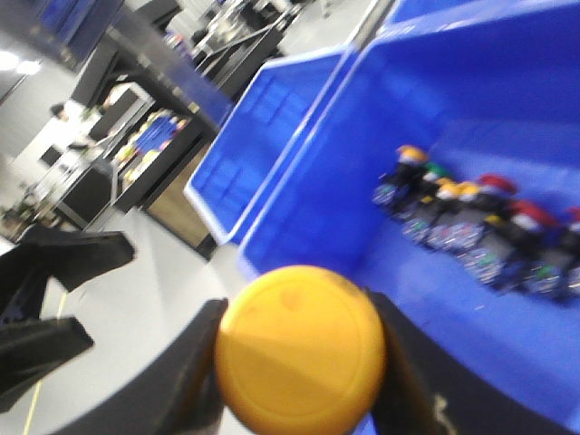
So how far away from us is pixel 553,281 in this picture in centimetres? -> It's about 36.2 centimetres away.
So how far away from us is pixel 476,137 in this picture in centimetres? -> It's about 55.3 centimetres away.
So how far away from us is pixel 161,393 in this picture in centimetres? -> It's about 7.3 centimetres away.
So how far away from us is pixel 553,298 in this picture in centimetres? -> It's about 36.7 centimetres away.
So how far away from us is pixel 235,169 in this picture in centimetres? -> It's about 100.8 centimetres away.
